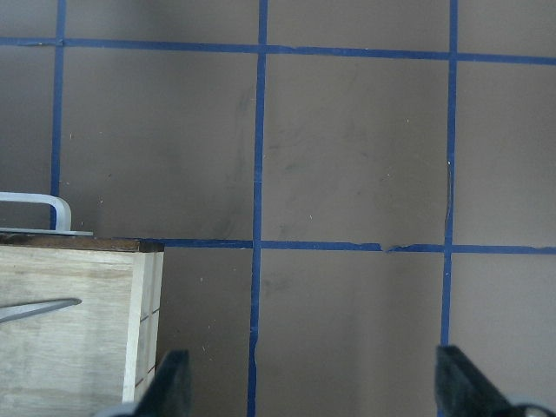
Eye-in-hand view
pixel (457,174) distance from lens (inches) = 20
depth reading for pixel (526,400) (inches) = 20
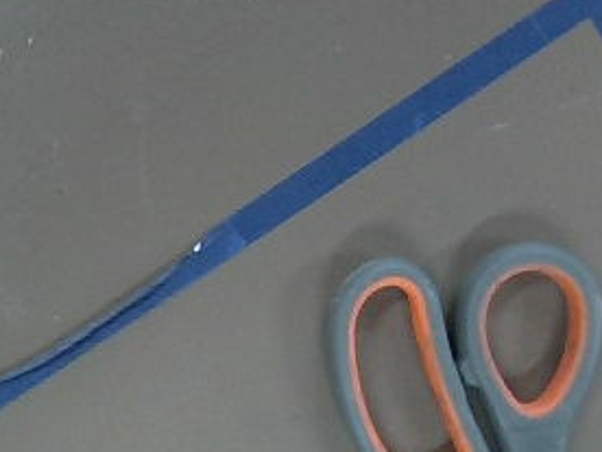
pixel (509,391) distance from lens (inches) = 12
depth reading for pixel (520,151) (inches) = 12
